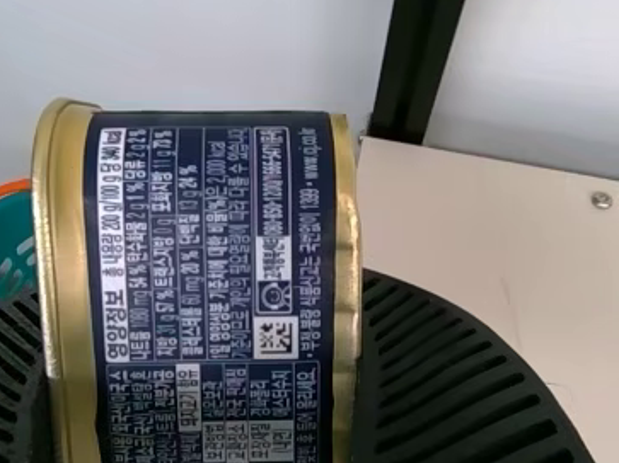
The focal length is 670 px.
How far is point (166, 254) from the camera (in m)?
0.098
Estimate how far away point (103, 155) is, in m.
0.096
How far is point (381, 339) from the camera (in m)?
0.107
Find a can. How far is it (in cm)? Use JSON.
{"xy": [198, 234], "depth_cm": 9.7}
